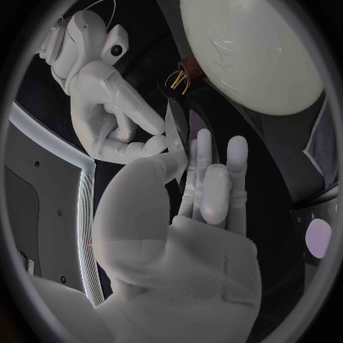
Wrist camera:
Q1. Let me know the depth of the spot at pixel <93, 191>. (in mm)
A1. Its depth is about 1163mm.

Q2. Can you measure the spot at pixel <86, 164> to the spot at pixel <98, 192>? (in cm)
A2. Roughly 45.5cm.

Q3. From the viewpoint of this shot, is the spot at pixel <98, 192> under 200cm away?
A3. yes

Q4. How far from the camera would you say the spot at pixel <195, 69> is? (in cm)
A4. I'd estimate 24.0cm.

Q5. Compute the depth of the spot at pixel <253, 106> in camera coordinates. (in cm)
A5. Somewhere near 6.3cm.

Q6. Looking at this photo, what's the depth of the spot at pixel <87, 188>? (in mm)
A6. The camera is 1076mm from the spot at pixel <87, 188>.

